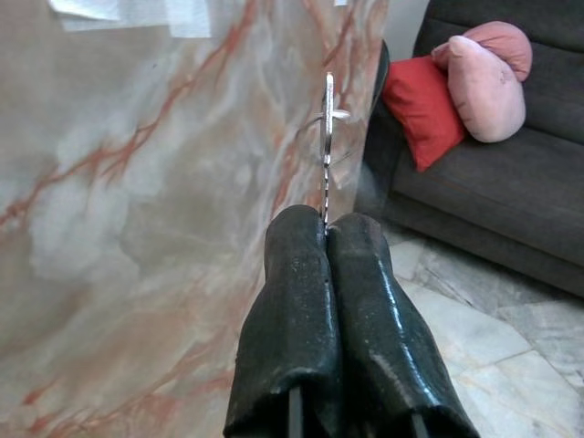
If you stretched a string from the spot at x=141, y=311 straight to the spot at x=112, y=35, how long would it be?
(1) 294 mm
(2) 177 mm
(2)
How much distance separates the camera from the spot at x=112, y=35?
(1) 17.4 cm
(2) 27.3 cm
(1)
